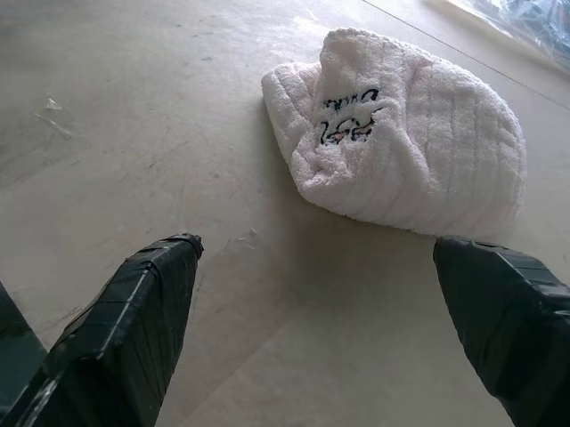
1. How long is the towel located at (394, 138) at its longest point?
About 14.6 centimetres.
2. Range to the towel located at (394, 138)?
About 16.3 centimetres.
